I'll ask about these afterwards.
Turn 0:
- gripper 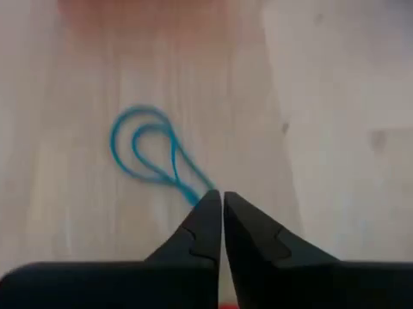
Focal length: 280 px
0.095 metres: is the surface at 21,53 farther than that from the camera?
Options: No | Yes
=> Yes
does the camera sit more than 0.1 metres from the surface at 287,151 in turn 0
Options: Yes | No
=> Yes
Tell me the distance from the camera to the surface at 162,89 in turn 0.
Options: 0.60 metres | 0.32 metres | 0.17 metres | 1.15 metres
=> 0.17 metres
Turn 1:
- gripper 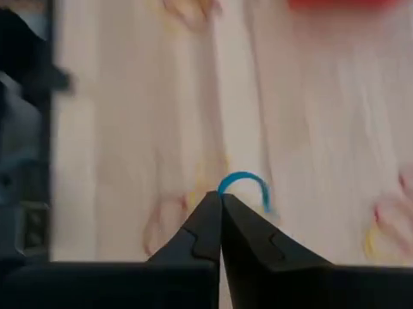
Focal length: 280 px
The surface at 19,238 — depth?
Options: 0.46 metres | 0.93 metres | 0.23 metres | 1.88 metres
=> 0.23 metres
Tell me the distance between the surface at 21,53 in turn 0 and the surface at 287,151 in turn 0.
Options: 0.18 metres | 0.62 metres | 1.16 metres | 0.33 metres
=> 0.18 metres
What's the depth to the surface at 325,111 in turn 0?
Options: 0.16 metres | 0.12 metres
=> 0.16 metres
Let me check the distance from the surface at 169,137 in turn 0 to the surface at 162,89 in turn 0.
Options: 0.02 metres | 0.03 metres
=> 0.03 metres
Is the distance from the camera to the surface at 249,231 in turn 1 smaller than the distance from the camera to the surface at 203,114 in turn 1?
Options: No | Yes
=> Yes
